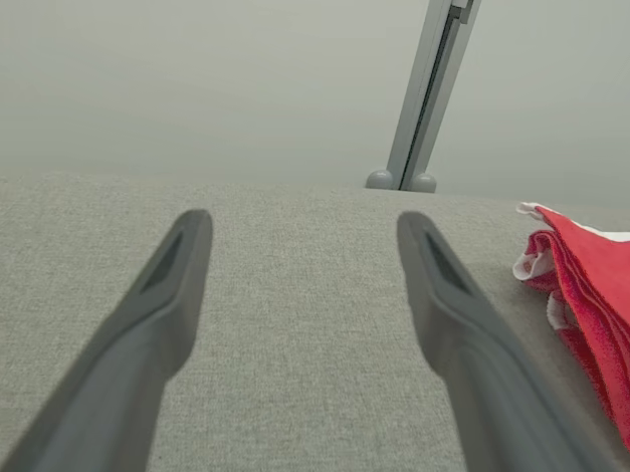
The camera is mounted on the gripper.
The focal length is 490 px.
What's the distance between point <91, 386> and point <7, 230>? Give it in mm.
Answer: 297 mm
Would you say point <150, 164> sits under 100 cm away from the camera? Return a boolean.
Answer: true
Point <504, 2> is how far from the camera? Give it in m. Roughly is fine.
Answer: 0.62 m
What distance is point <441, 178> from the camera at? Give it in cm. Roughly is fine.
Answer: 77 cm
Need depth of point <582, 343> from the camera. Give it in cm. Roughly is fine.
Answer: 28 cm
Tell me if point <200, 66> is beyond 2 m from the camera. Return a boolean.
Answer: false
